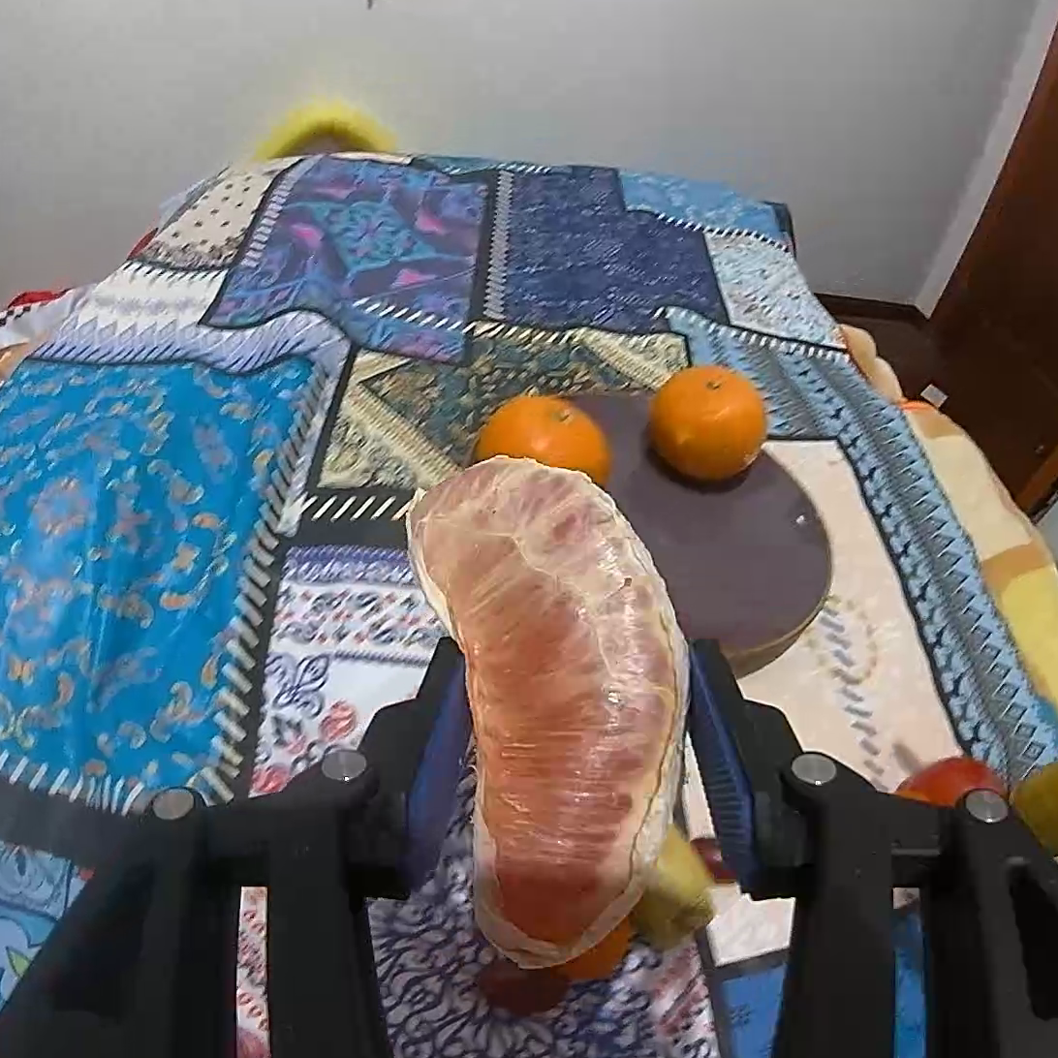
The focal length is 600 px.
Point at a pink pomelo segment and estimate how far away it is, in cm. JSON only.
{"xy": [545, 588], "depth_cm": 10.9}
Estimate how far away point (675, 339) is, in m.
0.438
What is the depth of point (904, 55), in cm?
117.0
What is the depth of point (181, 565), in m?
0.227
